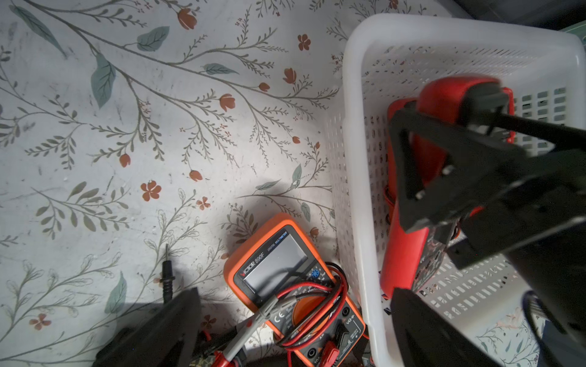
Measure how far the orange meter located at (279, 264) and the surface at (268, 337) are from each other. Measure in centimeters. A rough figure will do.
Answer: 11
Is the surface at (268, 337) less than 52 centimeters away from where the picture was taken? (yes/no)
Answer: yes
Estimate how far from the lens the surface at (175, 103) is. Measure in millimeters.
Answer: 188
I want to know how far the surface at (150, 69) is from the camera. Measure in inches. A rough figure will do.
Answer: 7
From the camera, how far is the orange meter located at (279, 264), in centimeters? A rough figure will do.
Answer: 19
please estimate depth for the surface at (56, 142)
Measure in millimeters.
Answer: 161
